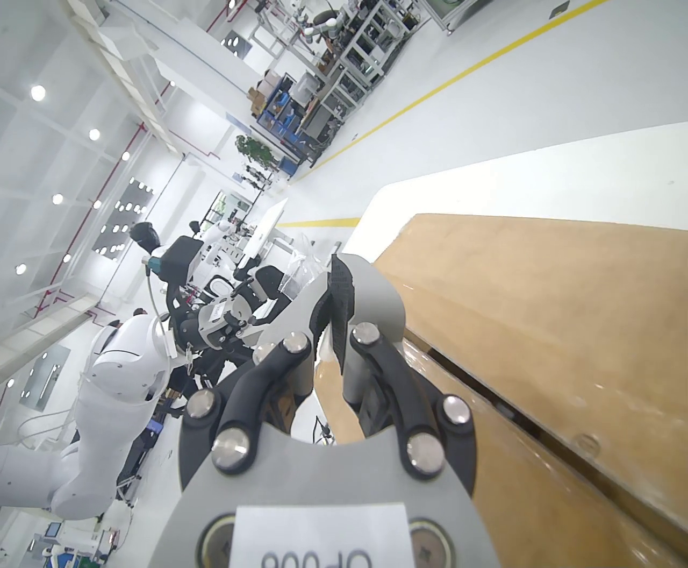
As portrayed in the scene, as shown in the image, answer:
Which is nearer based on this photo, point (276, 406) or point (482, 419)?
point (276, 406)

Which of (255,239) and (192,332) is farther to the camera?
(255,239)

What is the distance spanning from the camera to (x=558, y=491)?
9.8 centimetres

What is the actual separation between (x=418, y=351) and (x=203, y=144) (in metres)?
7.820

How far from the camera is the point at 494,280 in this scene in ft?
0.572

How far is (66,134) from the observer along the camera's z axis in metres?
4.191

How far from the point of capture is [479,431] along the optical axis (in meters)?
0.135

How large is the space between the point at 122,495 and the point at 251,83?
771.8 centimetres

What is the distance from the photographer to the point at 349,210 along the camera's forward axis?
2676mm

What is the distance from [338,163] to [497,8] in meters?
2.459

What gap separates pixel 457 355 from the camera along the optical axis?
168 mm

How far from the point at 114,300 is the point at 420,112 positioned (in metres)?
7.480

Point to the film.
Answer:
(312, 258)

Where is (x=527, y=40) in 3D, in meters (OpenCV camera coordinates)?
(1.280, -1.546, 1.510)

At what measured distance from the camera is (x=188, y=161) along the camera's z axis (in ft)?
21.344

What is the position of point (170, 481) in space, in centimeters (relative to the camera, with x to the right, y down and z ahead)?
(-191.9, 242.5, 290.2)

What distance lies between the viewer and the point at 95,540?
3.466 metres

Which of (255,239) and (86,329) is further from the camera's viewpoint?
(86,329)
